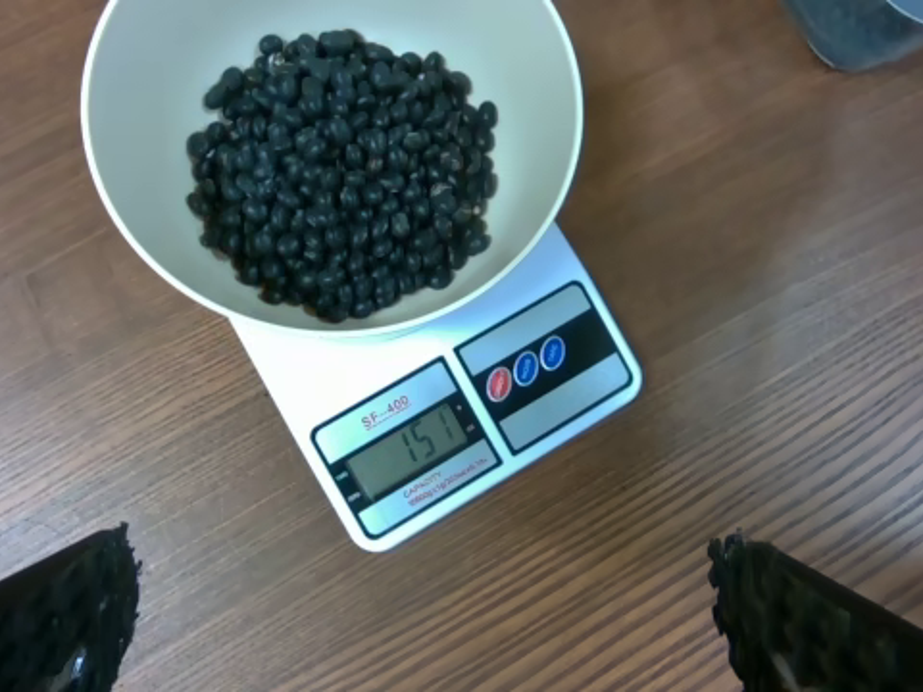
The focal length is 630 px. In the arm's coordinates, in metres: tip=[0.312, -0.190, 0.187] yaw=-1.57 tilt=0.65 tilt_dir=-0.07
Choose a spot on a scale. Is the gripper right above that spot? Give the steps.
Scale: pixel (477, 416)
Going straight down, the gripper lands at: (415, 501)
Gap right in the image ≈ 0.028 m
Gap up in the image ≈ 0.038 m
Image right, in the arm's axes = (cos(yaw), sin(yaw)) = (cos(-1.57), sin(-1.57)) = (0.001, -1.000)
Image up, in the arm's axes = (-sin(yaw), cos(yaw)) = (1.000, 0.001)
Move = gap right × image right + gap up × image up = 0.028 × (0.001, -1.000) + 0.038 × (1.000, 0.001) = (0.038, -0.028) m
New position = tip + move = (0.312, -0.190) + (0.038, -0.028) = (0.350, -0.218) m
Distance to move = √(0.038² + (-0.028)²) = 0.047 m
Lined up (within 0.02 m)? 0.047 ≥ 0.02, so no
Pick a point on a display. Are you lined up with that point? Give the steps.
Display: pixel (408, 446)
Going straight down, the gripper lands at: (415, 501)
Gap right in the image ≈ -0.003 m
Gap up in the image ≈ 0.024 m
Image right, in the arm's axes = (cos(yaw), sin(yaw)) = (cos(-1.57), sin(-1.57)) = (0.001, -1.000)
Image up, in the arm's axes = (-sin(yaw), cos(yaw)) = (1.000, 0.001)
Move = gap right × image right + gap up × image up = -0.003 × (0.001, -1.000) + 0.024 × (1.000, 0.001) = (0.024, 0.003) m
New position = tip + move = (0.312, -0.190) + (0.024, 0.003) = (0.336, -0.187) m
Distance to move = √(0.024² + 0.003²) = 0.024 m
Lined up (within 0.02 m)? 0.024 ≥ 0.02, so no
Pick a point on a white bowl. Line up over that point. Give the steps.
White bowl: pixel (539, 97)
Going straight down, the gripper lands at: (415, 501)
Gap right in the image ≈ 0.044 m
Gap up in the image ≈ 0.156 m
Image right, in the arm's axes = (cos(yaw), sin(yaw)) = (cos(-1.57), sin(-1.57)) = (0.001, -1.000)
Image up, in the arm's axes = (-sin(yaw), cos(yaw)) = (1.000, 0.001)
Move = gap right × image right + gap up × image up = 0.044 × (0.001, -1.000) + 0.156 × (1.000, 0.001) = (0.156, -0.044) m
New position = tip + move = (0.312, -0.190) + (0.156, -0.044) = (0.468, -0.234) m
Distance to move = √(0.156² + (-0.044)²) = 0.162 m
Lined up before the move (within 0.02 m)? 0.162 ≥ 0.02, so no
